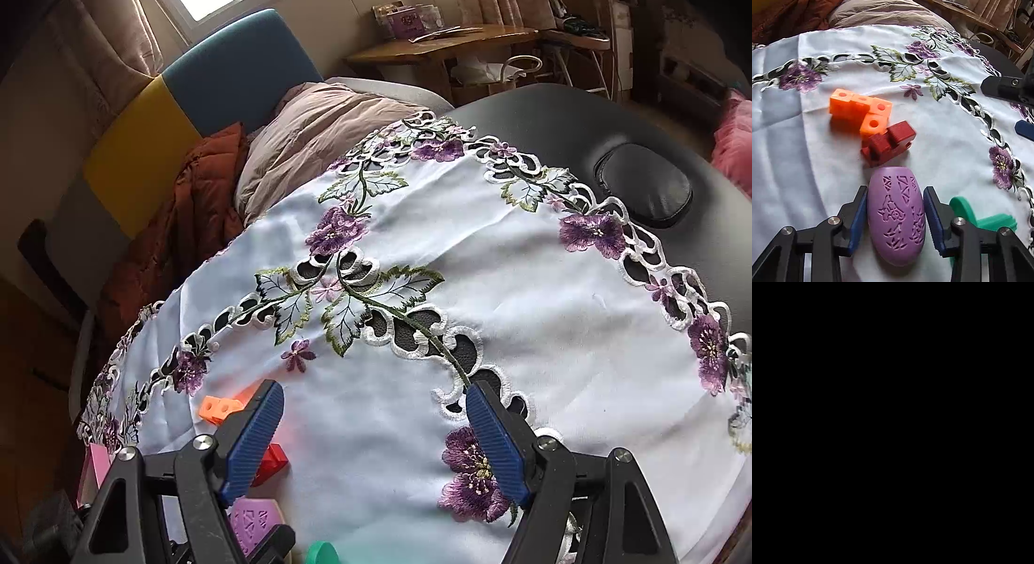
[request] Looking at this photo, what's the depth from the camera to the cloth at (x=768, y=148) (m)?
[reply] 0.120 m
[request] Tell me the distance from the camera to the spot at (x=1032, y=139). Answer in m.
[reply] 0.128 m
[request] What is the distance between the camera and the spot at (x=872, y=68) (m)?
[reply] 0.203 m
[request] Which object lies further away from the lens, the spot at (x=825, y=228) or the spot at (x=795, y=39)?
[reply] the spot at (x=795, y=39)
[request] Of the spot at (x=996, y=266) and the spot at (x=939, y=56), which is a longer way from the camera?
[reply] the spot at (x=939, y=56)
